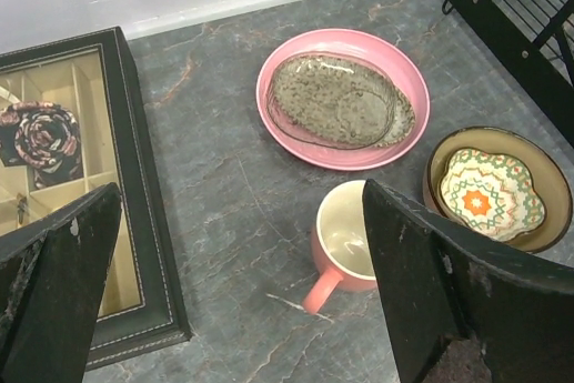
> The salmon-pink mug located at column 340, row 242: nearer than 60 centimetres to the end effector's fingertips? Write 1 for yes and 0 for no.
1
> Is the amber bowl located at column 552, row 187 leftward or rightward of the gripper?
Right.
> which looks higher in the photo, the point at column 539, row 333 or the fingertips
The fingertips.
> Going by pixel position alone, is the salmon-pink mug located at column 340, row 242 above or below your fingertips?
Below.
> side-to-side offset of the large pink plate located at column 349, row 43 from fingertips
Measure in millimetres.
Right 133 millimetres.
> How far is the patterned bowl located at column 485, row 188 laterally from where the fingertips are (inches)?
Right 10.0 inches.
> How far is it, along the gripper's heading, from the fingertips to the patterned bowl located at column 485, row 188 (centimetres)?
16.8 centimetres.
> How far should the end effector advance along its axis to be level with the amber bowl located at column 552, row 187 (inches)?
5.6 inches.
